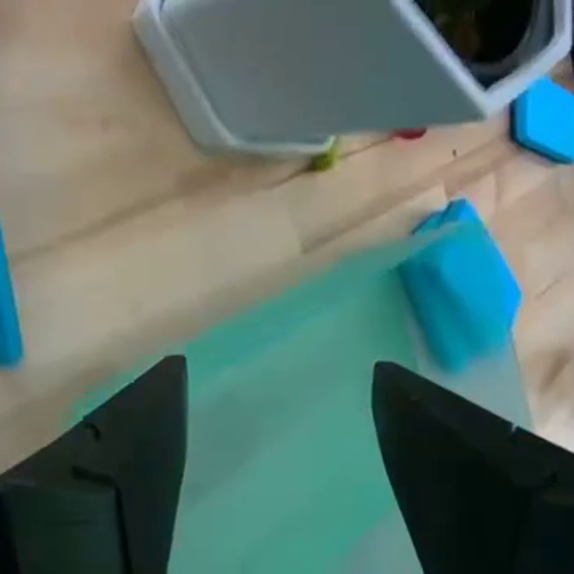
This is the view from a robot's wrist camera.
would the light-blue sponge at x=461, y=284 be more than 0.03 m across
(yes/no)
yes
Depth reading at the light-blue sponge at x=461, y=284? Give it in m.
~0.345 m
